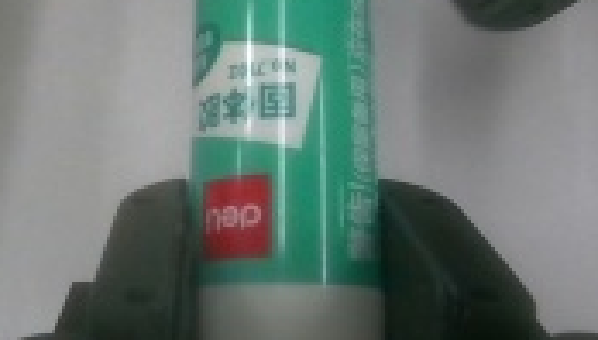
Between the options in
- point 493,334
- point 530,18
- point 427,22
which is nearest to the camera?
point 493,334

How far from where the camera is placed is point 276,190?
82mm

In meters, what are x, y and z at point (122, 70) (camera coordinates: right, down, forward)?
(-0.040, -0.022, 0.166)

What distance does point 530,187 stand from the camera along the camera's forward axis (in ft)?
0.605

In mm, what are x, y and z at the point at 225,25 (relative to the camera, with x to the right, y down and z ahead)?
(-9, -17, 87)

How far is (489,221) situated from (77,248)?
0.310ft

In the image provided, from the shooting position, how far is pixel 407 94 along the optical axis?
0.183 m

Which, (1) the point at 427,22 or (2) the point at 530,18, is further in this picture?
(1) the point at 427,22

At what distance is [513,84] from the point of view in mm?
190

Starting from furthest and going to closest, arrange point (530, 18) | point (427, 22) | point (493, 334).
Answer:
point (427, 22) → point (530, 18) → point (493, 334)

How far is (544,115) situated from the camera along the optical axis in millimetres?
190

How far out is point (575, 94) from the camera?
0.194 meters

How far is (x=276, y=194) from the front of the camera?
81 millimetres

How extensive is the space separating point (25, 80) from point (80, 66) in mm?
12

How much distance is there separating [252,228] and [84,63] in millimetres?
98

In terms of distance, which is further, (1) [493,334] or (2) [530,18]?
(2) [530,18]

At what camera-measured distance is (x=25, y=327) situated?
14.7cm

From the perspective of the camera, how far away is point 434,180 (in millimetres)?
179

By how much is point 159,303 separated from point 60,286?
9.2 cm

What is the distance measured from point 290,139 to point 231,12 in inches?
0.66

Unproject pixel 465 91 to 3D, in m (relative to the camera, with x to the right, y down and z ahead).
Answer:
(0.039, -0.019, 0.187)
